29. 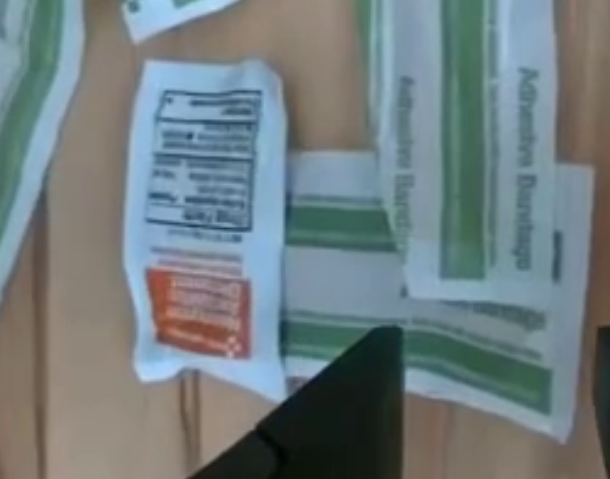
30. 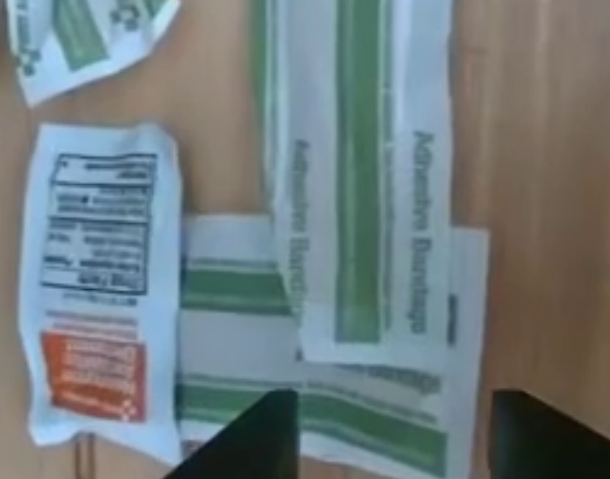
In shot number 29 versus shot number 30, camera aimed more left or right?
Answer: left
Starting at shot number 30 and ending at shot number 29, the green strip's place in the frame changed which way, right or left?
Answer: right
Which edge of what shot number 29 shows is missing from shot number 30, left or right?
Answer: left
